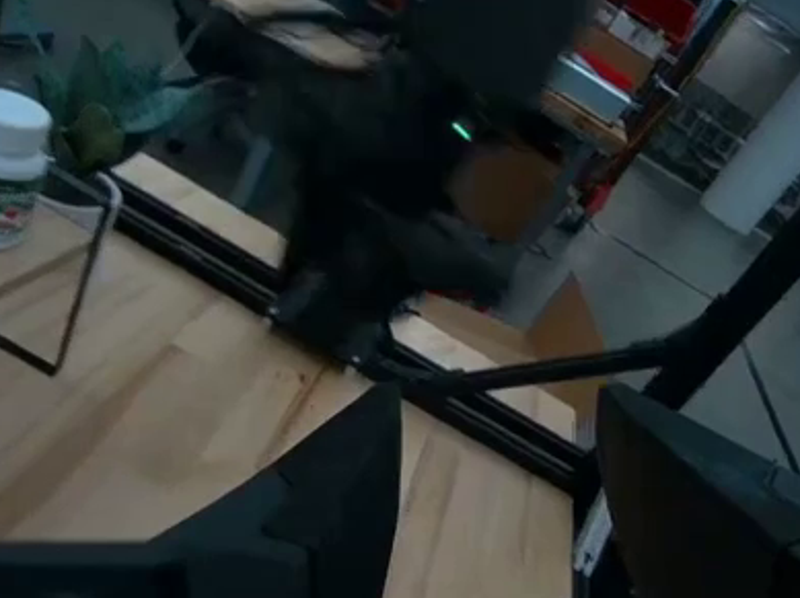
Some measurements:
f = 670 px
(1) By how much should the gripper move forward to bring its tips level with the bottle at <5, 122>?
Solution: 12.4 in from the fingertips.
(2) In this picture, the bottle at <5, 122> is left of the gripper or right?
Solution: For the bottle at <5, 122>, it's left.
